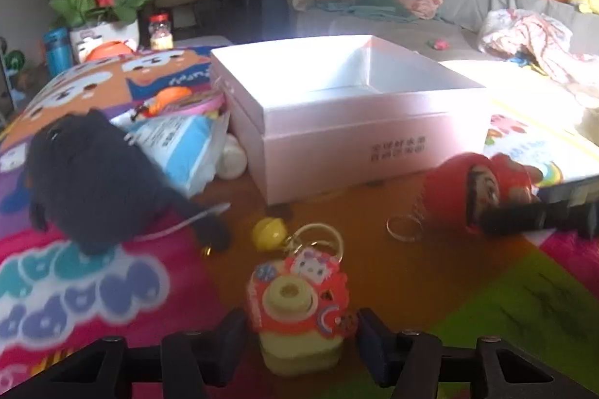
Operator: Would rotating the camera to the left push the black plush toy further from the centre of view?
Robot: no
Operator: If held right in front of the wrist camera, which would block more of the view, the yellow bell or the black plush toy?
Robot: the black plush toy
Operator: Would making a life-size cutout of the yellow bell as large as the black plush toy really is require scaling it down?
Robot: no
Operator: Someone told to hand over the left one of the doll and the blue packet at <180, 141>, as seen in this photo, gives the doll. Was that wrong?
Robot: yes
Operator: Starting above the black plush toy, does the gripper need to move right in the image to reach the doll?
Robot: yes
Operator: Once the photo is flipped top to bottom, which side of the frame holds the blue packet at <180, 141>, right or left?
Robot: left
